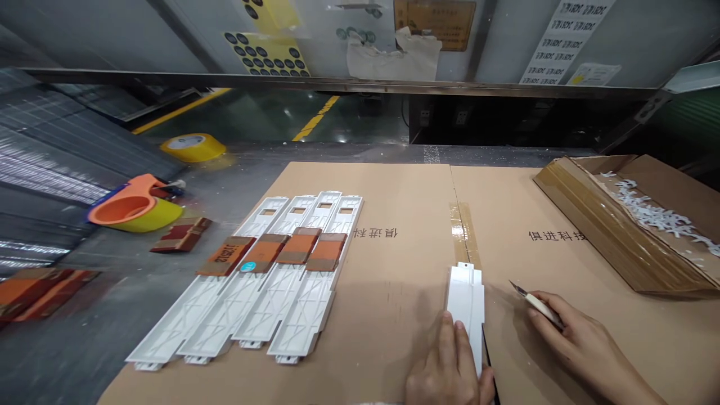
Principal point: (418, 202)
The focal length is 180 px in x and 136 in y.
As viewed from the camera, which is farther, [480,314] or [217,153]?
[217,153]

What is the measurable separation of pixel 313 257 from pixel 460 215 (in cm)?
29.0

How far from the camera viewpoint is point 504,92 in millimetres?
433

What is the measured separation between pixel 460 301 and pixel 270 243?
0.336 meters

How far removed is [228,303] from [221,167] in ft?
1.546

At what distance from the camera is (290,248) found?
308 millimetres

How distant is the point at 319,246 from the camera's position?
31.2 cm

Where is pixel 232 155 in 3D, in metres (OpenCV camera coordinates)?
(-0.545, -0.183, 0.524)

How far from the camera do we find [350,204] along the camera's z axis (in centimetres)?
39.9

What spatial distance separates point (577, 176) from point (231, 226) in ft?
2.373

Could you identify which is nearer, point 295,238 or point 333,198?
point 295,238

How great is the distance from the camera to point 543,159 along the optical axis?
0.552m

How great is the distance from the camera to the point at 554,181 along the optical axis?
41.3cm

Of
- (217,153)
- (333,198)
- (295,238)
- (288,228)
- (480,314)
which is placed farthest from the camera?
(217,153)

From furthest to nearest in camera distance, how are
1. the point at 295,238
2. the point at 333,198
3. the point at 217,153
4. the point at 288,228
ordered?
1. the point at 217,153
2. the point at 333,198
3. the point at 288,228
4. the point at 295,238

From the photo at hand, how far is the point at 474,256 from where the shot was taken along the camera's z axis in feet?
1.072

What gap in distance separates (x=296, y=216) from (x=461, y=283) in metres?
0.357

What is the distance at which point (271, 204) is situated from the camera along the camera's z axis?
0.396 meters

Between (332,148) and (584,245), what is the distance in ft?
2.354

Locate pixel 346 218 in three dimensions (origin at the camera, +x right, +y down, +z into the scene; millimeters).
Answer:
(-150, 43, 372)

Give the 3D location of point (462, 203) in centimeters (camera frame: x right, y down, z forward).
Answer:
(10.1, 0.2, 40.7)

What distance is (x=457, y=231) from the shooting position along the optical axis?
0.357 metres

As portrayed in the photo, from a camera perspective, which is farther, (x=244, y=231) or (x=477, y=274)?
(x=244, y=231)
